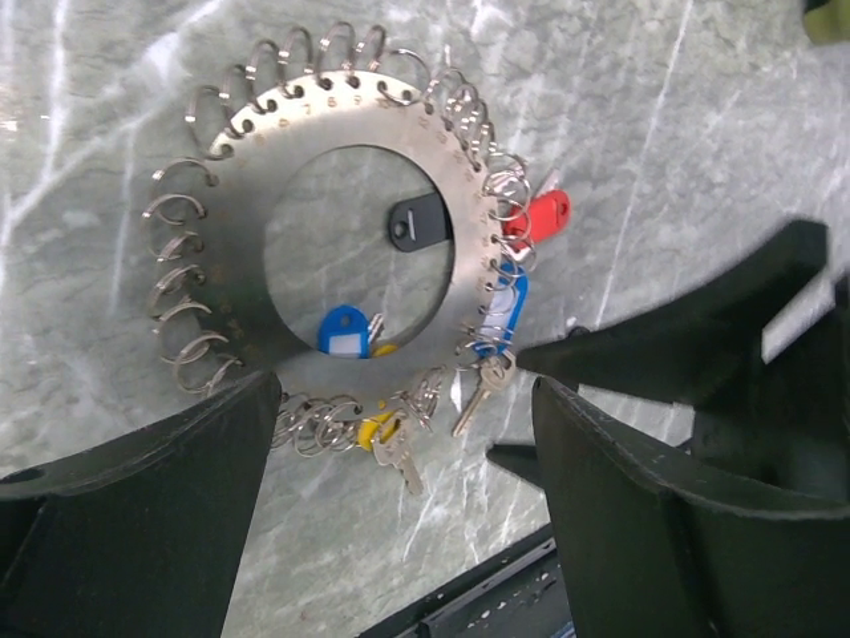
Prompt: If someone who confuses left with right were asked to point at the object on the right here, which would they point at, the silver key located at [393, 452] or the red key located at [550, 209]?
1. the red key
2. the silver key
Response: 2.

Prompt: Suppose the silver key located at [393, 452] was accidentally set down in the red key located at [550, 209]'s spot. To return it, should it go right or left in this view?
1. left
2. right
Response: 1.

Prompt: If the image is revealed gradually from the bottom up, which of the blue key located at [343, 331] or the red key located at [550, 209] appears last?
1. the blue key
2. the red key
Response: 2.

